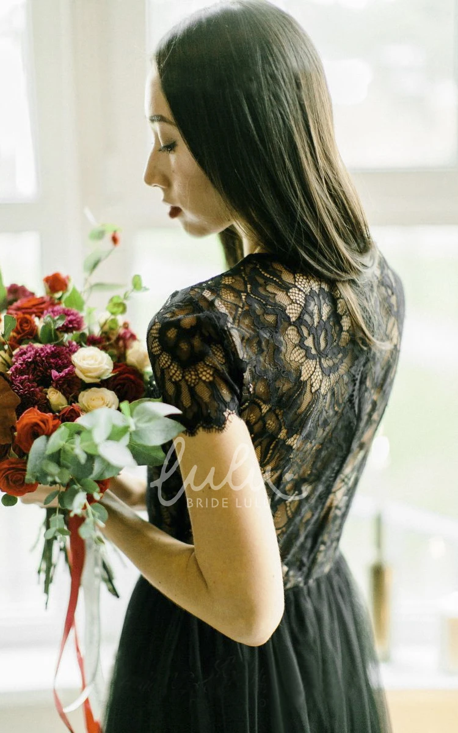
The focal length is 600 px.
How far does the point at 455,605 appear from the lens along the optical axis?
1.44 m

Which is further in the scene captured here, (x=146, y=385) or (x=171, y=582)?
(x=146, y=385)

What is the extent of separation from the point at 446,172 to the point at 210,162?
2.63 ft

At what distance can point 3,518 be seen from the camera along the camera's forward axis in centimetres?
147

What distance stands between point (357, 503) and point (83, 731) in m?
0.83

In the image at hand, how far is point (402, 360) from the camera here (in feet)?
4.76

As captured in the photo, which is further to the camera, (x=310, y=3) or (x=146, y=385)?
(x=310, y=3)

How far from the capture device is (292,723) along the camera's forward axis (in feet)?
2.78

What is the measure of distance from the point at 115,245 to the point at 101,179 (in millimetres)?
364

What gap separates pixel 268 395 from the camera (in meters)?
0.68

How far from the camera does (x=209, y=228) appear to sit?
32.8 inches

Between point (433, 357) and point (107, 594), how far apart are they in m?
0.97

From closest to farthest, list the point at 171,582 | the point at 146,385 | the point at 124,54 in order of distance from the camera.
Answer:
the point at 171,582 → the point at 146,385 → the point at 124,54

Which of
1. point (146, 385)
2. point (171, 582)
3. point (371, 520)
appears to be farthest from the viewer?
point (371, 520)

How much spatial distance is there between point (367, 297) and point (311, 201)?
0.15m

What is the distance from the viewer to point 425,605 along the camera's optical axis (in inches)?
61.3

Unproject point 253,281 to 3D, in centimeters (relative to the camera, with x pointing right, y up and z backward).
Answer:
(3, 10, -68)

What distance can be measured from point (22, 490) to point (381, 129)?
1.06 metres

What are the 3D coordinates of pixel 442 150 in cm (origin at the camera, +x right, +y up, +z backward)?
(47, 47, -132)

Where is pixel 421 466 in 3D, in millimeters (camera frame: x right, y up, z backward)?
(475, -246, -1486)

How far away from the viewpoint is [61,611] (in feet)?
4.82

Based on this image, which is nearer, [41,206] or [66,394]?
[66,394]

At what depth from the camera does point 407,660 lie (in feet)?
4.93
